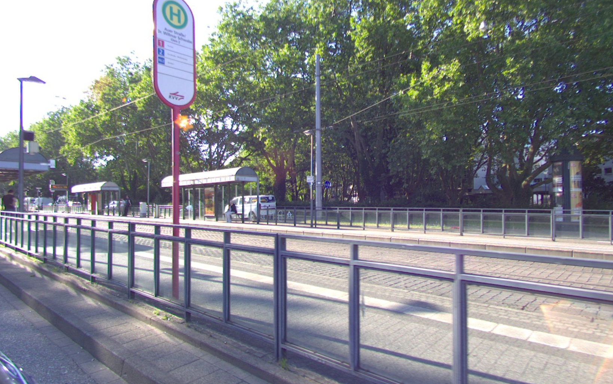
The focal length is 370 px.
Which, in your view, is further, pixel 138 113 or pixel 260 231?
pixel 138 113

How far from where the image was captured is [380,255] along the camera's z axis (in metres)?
10.5

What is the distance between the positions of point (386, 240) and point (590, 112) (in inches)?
627

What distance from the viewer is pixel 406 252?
1120 cm

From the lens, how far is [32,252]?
8521 millimetres

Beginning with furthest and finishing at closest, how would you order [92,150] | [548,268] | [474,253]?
[92,150], [474,253], [548,268]

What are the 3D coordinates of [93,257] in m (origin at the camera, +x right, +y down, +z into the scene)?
(-4.82, 1.44, 8.60)

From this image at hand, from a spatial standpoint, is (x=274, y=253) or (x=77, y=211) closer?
(x=274, y=253)

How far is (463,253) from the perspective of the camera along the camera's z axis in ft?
34.2

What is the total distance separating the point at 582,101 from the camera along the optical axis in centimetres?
2010

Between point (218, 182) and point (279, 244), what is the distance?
8.53 meters

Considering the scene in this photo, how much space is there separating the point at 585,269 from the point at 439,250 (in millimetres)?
3667

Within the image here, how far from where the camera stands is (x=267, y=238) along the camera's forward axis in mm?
15801

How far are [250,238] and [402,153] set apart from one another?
48.7 ft

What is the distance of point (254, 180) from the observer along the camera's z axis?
68.9ft

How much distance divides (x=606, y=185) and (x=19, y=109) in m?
66.8

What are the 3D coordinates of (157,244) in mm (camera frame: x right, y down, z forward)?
(-5453, 1878, 13856)

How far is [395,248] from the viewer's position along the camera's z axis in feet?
39.0

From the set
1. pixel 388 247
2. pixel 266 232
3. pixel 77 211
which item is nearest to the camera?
pixel 388 247

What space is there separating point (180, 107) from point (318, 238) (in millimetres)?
10267

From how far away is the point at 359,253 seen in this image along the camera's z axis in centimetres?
1119

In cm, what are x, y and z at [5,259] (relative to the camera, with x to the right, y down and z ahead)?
(-730, 158, 926)
